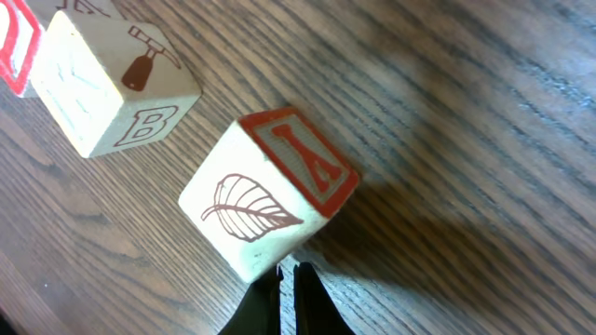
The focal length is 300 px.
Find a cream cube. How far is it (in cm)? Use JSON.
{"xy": [274, 181], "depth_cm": 6.2}
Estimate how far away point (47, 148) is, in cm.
15.3
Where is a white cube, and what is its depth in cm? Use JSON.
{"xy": [25, 15], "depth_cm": 8.2}
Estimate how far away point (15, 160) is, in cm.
17.1
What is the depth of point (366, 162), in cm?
8.4
